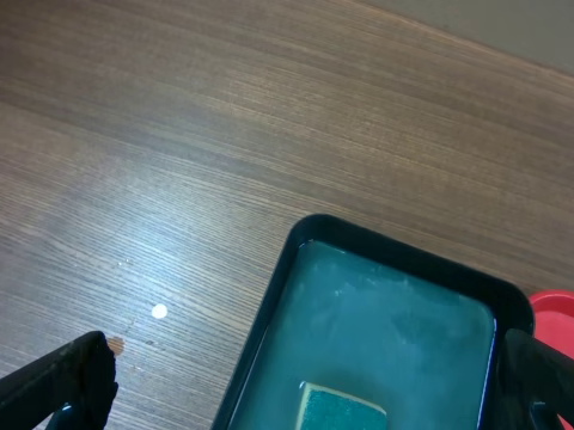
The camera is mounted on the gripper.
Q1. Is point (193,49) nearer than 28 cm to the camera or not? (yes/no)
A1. no

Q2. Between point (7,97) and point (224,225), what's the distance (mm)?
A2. 239 mm

